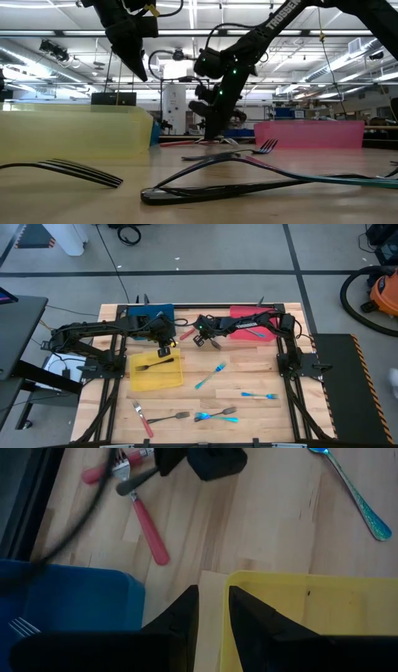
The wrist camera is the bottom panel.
Determine the axial distance between the fingertips and the blue tray at (x=68, y=594). (in inches)
Answer:
Around 5.8 inches forward.
What's the left-right separation from the fingertips to the blue tray at (x=68, y=594) (inches)?
Answer:
Roughly 7.6 inches left for the blue tray at (x=68, y=594).
Which horizontal and vertical shift centers the end effector on the yellow tray at (x=311, y=602) (inches)?
Answer:
I'd say 5.1 inches right and 3.1 inches down.
Along the approach vector, what's the offset from the TCP to the yellow tray at (x=311, y=602) (inches)?
Answer:
4.8 inches more.
